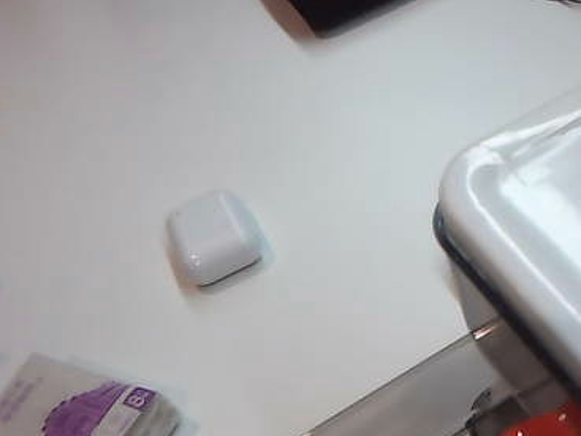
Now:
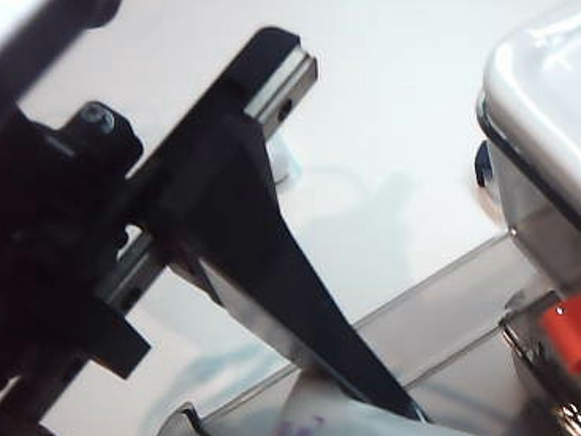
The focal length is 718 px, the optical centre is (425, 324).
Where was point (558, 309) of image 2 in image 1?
[518, 433]
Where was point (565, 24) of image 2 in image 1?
[525, 138]
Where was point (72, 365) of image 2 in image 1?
moved
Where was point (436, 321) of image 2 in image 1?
[405, 411]
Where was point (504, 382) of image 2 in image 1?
out of view
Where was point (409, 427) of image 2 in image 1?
moved
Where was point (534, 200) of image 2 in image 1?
[491, 315]
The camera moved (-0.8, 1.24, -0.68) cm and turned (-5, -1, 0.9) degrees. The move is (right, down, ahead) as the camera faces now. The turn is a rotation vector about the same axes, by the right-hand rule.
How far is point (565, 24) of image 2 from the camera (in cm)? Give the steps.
Match in image 1: (525, 138)
Lens distortion: small
Without the rotation = (525, 138) rotated by (5, 1, -0.9) degrees = (537, 67)
Parallax in y = 67 - 24 = 43 px
Pixels from centre = 67 - 324 = -257 px
Depth = (focal length · move down - pixels from centre · move ahead) / parallax = (718 · 1.24 - (-257) · (-0.68)) / 43 = (890.32 - 174.76) / 43 = 715.56 / 43 = 16.6 cm
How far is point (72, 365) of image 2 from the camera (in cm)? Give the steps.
Match in image 1: it moved, so can't triangulate
Estimated depth ≈ 17.1 cm
